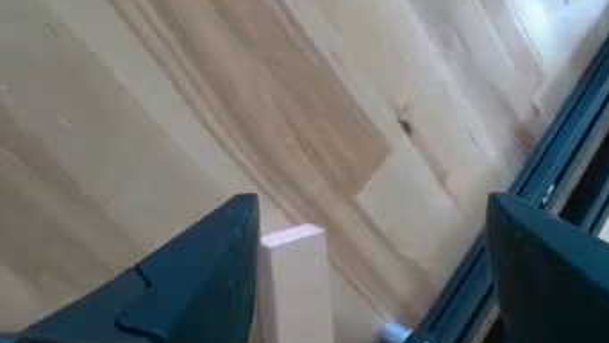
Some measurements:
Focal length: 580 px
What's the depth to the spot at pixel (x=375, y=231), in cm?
~31 cm
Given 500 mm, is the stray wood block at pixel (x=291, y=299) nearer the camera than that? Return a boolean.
true
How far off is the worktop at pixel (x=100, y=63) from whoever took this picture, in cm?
~22 cm
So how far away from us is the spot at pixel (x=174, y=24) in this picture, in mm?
~231 mm
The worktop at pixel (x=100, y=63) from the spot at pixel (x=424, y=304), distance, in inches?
~9 in
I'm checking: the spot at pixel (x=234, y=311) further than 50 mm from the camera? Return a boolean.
true
